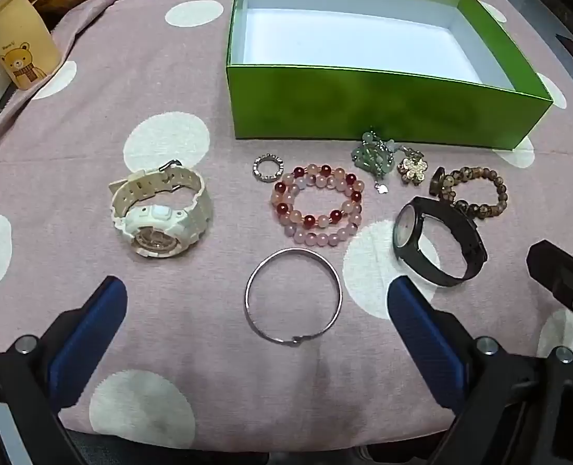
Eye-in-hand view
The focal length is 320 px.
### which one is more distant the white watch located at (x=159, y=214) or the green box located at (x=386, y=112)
It's the green box.

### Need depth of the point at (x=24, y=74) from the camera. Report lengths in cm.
Roughly 23.4 centimeters.

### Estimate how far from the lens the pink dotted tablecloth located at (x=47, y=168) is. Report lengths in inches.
It's about 8.6 inches away.

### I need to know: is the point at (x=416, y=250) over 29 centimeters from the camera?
no

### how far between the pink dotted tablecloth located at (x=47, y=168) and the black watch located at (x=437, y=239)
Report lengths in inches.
I get 12.8 inches.

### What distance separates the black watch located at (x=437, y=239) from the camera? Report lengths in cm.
It's roughly 21.9 centimeters from the lens.

